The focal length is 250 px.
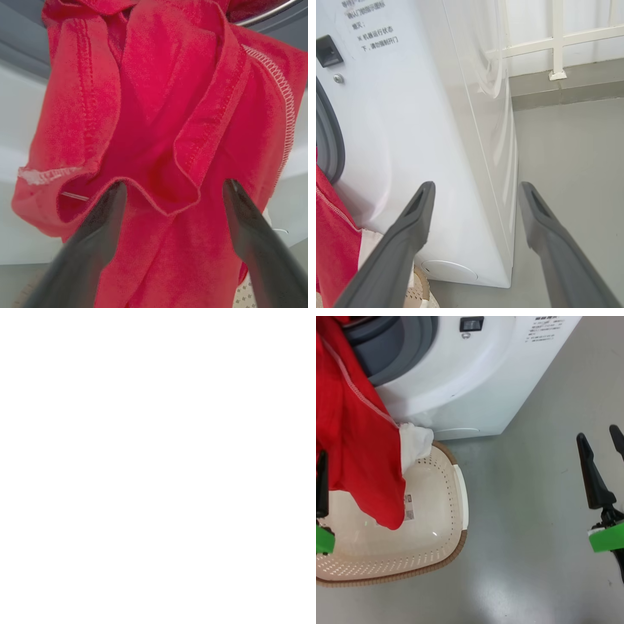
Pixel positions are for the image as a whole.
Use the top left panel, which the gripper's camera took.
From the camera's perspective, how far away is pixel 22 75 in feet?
0.528

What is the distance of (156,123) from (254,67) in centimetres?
6.3

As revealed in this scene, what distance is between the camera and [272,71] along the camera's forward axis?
133 millimetres

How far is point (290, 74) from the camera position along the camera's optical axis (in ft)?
0.453

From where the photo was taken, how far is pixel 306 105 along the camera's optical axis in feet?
0.542

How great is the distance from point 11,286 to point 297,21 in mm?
443

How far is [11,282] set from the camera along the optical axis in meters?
0.348

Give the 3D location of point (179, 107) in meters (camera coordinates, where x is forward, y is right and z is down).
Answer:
(0.137, 0.014, -0.025)

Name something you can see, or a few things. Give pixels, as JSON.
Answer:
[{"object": "clothes", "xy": [162, 93]}]

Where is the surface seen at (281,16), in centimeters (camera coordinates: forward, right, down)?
(18.7, 10.0, -10.8)

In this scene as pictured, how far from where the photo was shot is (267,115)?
0.136 m

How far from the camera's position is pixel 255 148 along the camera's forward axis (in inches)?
5.34

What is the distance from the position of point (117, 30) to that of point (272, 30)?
4.87 inches

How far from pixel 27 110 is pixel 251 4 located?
18.8cm

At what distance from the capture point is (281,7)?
188 mm
